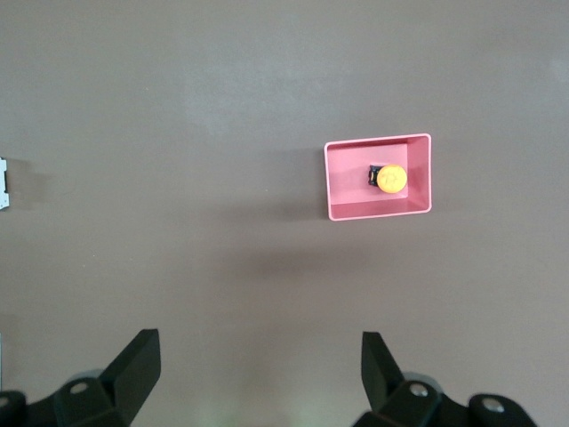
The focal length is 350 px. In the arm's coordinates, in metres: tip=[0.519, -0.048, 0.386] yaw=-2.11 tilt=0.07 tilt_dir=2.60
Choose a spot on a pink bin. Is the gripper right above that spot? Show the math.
Pink bin: at (352, 199)
Spot straight below the gripper: (277, 207)
Error right in the picture ≈ 0.119 m
Error up in the picture ≈ 0.011 m
Picture right, in the arm's axes = (cos(yaw), sin(yaw)) = (cos(-2.11), sin(-2.11)) = (-0.513, -0.858)
Picture up, in the arm's axes = (-sin(yaw), cos(yaw)) = (0.858, -0.513)
Move = error right × picture right + error up × picture up = 0.119 × (-0.513, -0.858) + 0.011 × (0.858, -0.513) = (-0.052, -0.108) m
Goal = tip + move = (0.519, -0.048) + (-0.052, -0.108) = (0.467, -0.156) m
Distance to move = √((-0.052)² + (-0.108)²) = 0.120 m
Lined up (within 0.02 m)? 0.120 ≥ 0.02, so no
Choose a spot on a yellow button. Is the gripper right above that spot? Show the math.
Yellow button: at (392, 175)
Spot straight below the gripper: (277, 207)
Error right in the picture ≈ 0.155 m
Error up in the picture ≈ 0.054 m
Picture right, in the arm's axes = (cos(yaw), sin(yaw)) = (cos(-2.11), sin(-2.11)) = (-0.513, -0.858)
Picture up, in the arm's axes = (-sin(yaw), cos(yaw)) = (0.858, -0.513)
Move = error right × picture right + error up × picture up = 0.155 × (-0.513, -0.858) + 0.054 × (0.858, -0.513) = (-0.033, -0.161) m
Goal = tip + move = (0.519, -0.048) + (-0.033, -0.161) = (0.486, -0.209) m
Distance to move = √((-0.033)² + (-0.161)²) = 0.164 m
Lined up (within 0.02 m)? 0.164 ≥ 0.02, so no
